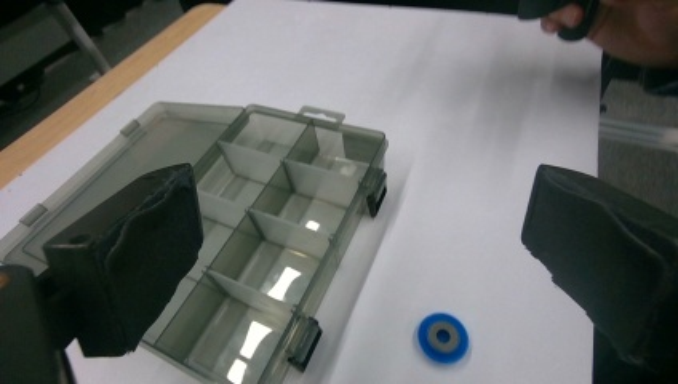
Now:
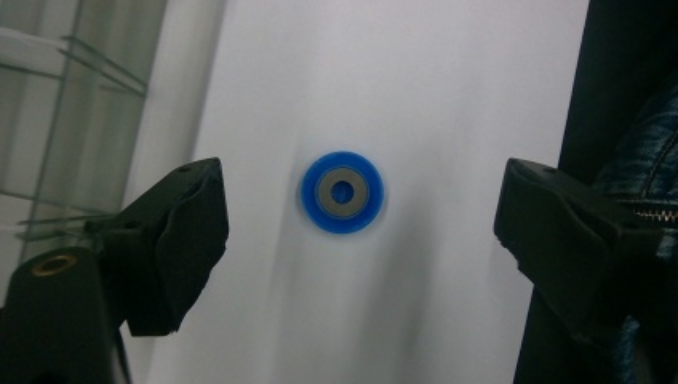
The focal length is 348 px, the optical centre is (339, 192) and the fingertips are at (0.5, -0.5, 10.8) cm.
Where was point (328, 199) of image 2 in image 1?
[435, 338]
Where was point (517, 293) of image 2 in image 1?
out of view
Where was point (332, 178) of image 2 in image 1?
[438, 326]
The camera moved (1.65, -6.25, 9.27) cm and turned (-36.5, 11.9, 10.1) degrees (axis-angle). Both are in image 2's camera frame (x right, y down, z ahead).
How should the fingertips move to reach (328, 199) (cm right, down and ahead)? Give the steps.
Same point in image 1: (435, 338)
Lens distortion: small
Corrected for the turn = (435, 338) rotated by (36.5, -11.9, -10.1) degrees = (359, 95)
Disparity in y = 95 - 199 = -104 px
Pixels from centre = 95 - 192 = -97 px
Depth = (focal length * move down - pixels from centre * move ahead) / disparity = (348 * (-6.25) - (-97) * 9.27) / (-104) = (-2175 - (-899.19)) / (-104) = -1275.81 / (-104) = 12.3 cm
Right of the camera = (x - centre x) * depth / focal length = (328 - 339) * 12.3 / 348 = -0.4 cm
Down from the camera = (y - centre y) * depth / focal length = (199 - 192) * 12.3 / 348 = 0.2 cm
Offset = (right, down, depth) - fingertips = (-0.4, 0.2, 12.3) - (0.5, -0.5, 10.8) = (-0.9, 0.7, 1.5) cm
Between the fingers? maybe
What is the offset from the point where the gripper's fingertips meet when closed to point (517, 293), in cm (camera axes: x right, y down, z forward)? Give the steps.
Same point in image 1: out of view, so can't triangulate
Depth ≈ 13.3 cm
Right of the camera = (x - centre x) * depth / focal length = (517 - 339) * 13.3 / 348 = 6.8 cm
Down from the camera = (y - centre y) * depth / focal length = (293 - 192) * 13.3 / 348 = 3.9 cm
Offset = (right, down, depth) - fingertips = (6.8, 3.9, 13.3) - (0.5, -0.5, 10.8) = (6.3, 4.4, 2.5) cm
Between the fingers? no
